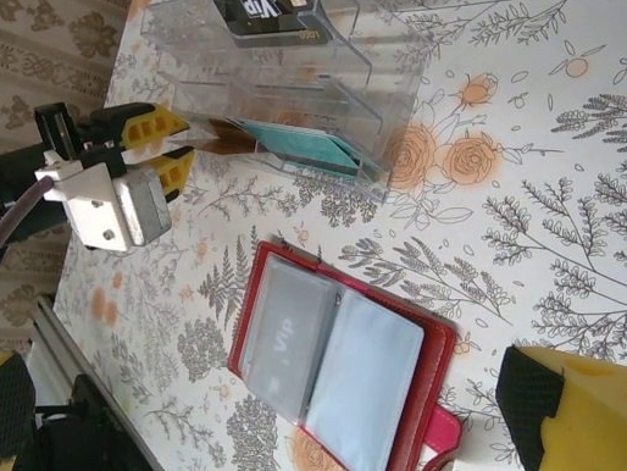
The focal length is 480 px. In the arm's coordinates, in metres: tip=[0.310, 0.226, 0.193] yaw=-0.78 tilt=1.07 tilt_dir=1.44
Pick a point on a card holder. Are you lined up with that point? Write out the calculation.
Card holder: at (348, 399)
Spot straight below the gripper: (570, 357)
Offset right in the picture: about -0.119 m
Offset up in the picture: about -0.022 m
Picture right, in the arm's axes = (cos(yaw), sin(yaw)) = (cos(-0.78), sin(-0.78)) = (0.711, -0.703)
Picture up, in the arm's axes = (-sin(yaw), cos(yaw)) = (0.703, 0.711)
Move = offset right * picture right + offset up * picture up = -0.119 * (0.711, -0.703) + (-0.022) * (0.703, 0.711) = (-0.100, 0.068) m
New position = tip + move = (0.310, 0.226) + (-0.100, 0.068) = (0.210, 0.294) m
Distance to move = sqrt((-0.100)^2 + 0.068^2) = 0.121 m
Lined up (within 0.02 m)? 0.121 >= 0.02, so no
